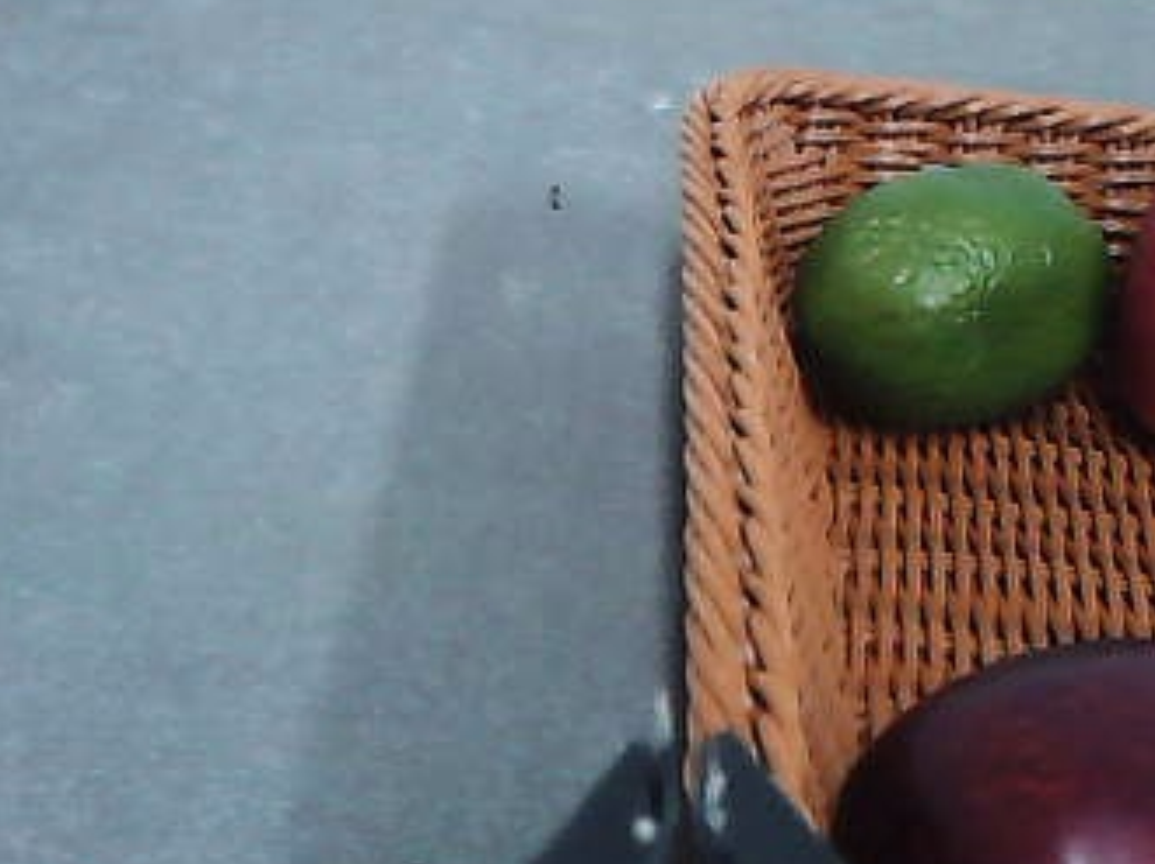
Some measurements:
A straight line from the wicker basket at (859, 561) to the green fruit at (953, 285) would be 6.2 cm long.
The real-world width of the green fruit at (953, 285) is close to 7.2 cm.
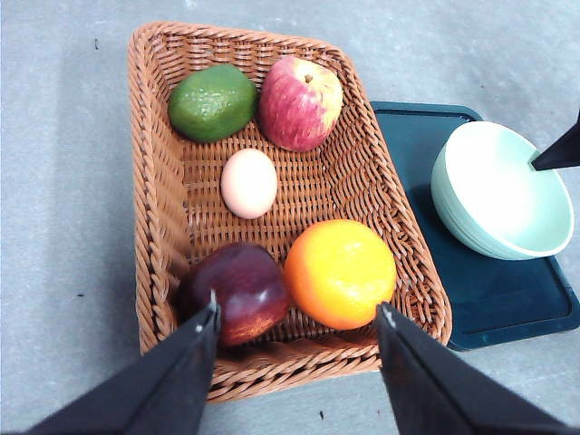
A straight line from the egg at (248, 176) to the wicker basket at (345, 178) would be 9.6 cm long.
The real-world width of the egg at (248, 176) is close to 4.3 cm.
